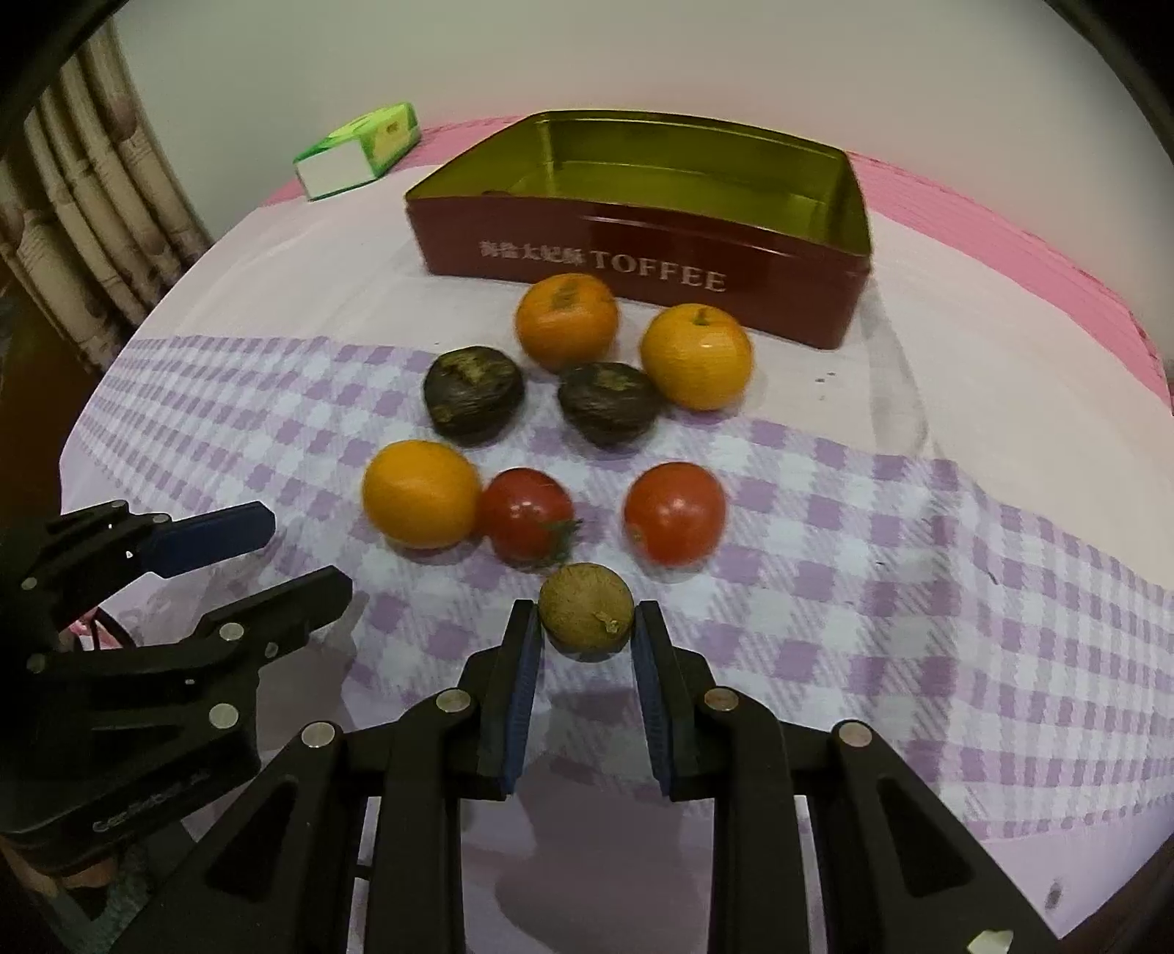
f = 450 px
Of the small brown-green fruit and the green carton, the one nearer the lens is the small brown-green fruit.
Looking through the camera, the red toffee tin is about 17.8 centimetres away.
The real width of the small brown-green fruit is roughly 2.5 centimetres.
A string stretched from the lilac-checked tablecloth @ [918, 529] to the green carton @ [360, 151] would measure 53.4 centimetres.
